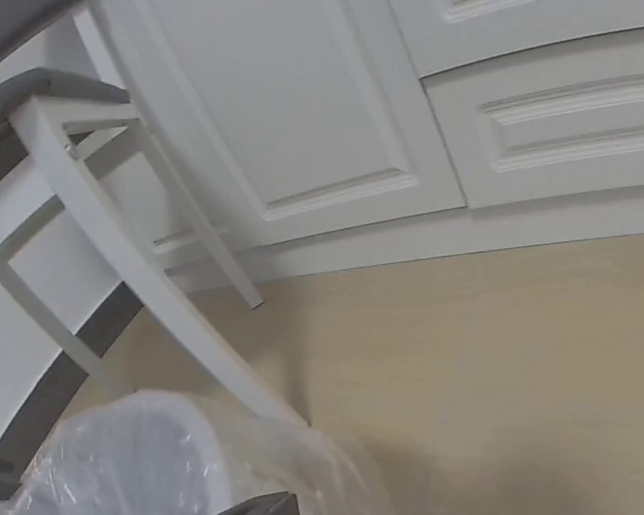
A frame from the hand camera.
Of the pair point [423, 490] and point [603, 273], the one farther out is point [603, 273].
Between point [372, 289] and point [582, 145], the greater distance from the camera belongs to point [372, 289].
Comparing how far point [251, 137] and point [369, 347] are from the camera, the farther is point [251, 137].
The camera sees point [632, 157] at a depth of 35 cm.
